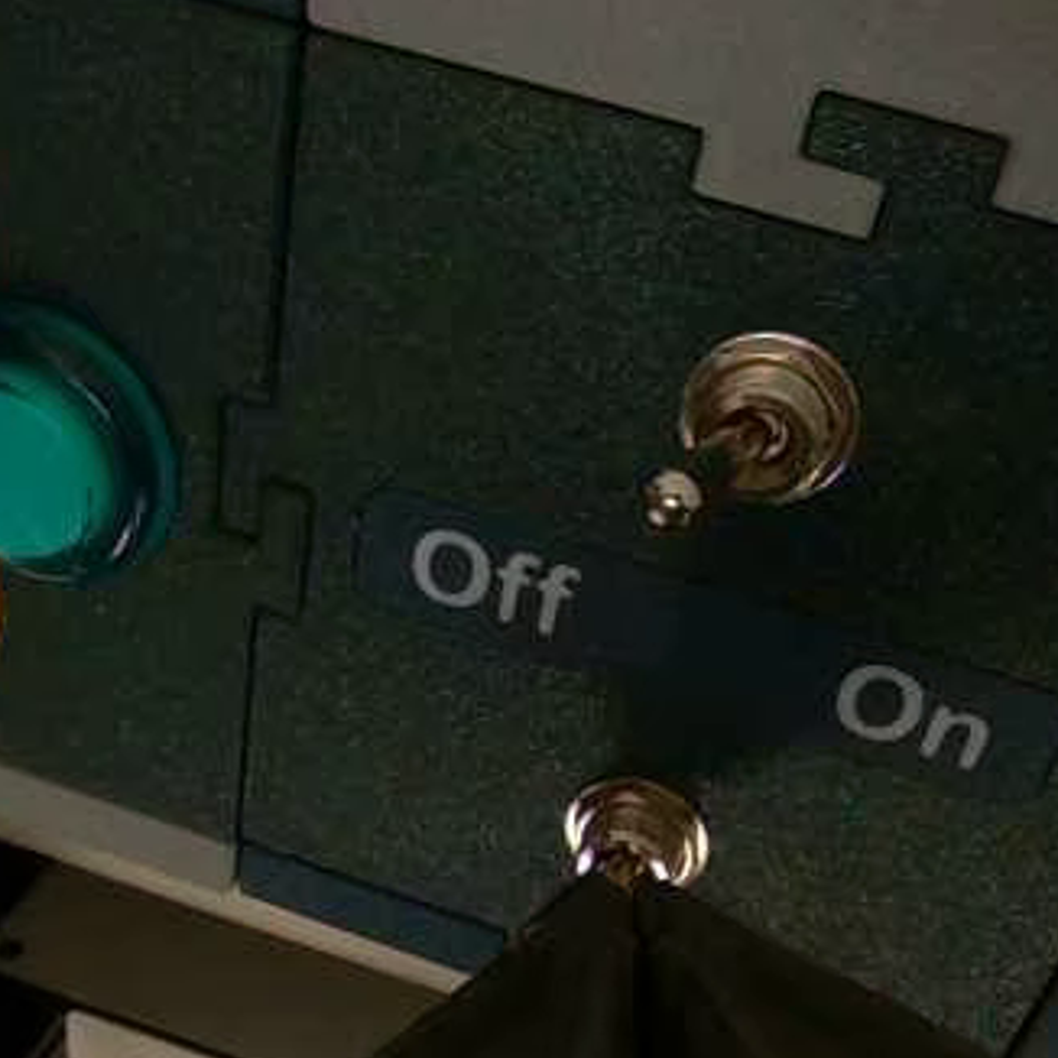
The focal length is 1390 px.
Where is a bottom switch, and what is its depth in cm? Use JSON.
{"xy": [634, 835], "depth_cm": 16.0}
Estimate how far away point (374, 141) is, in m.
0.129
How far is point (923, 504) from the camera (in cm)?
13.3
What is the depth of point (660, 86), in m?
0.120
